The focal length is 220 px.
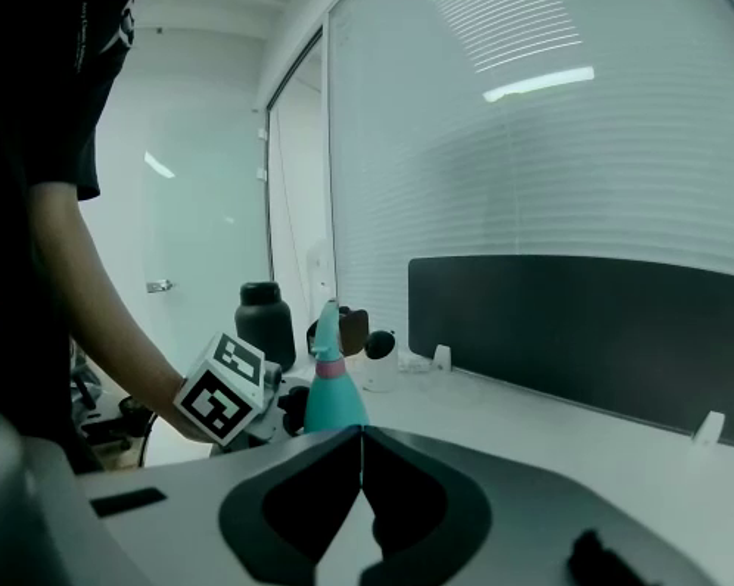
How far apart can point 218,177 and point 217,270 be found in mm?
720

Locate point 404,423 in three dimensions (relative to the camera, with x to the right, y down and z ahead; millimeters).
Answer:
(61, 203, 311)

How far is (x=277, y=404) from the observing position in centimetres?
22.4

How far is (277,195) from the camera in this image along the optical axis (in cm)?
176.8

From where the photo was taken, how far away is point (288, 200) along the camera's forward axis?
183.7cm

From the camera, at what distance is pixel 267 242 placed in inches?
68.13

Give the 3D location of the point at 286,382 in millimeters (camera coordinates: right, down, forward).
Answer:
(-103, 113, 258)

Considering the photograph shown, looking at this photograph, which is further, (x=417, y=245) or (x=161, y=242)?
(x=161, y=242)

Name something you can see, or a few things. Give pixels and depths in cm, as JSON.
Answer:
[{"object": "marker cube", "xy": [229, 390], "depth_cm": 14.8}]

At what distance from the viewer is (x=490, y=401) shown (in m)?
0.345

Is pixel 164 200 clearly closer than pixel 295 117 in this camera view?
Yes

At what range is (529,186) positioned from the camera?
0.360 metres

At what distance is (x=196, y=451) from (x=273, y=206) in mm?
1882

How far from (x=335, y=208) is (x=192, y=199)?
130.3cm

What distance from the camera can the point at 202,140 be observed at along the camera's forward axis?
1.301 metres

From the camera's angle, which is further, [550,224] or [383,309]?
[383,309]

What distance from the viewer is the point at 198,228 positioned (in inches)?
54.42

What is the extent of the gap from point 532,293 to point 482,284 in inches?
3.72
